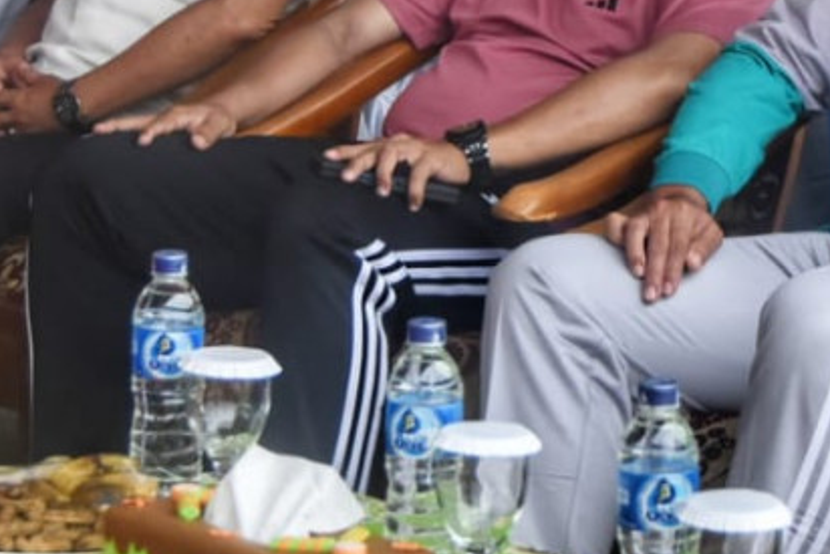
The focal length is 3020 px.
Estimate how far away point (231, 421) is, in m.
2.988
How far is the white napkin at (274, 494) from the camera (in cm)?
260.5
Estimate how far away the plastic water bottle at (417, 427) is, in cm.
284.8
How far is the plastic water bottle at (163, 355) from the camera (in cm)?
305.3
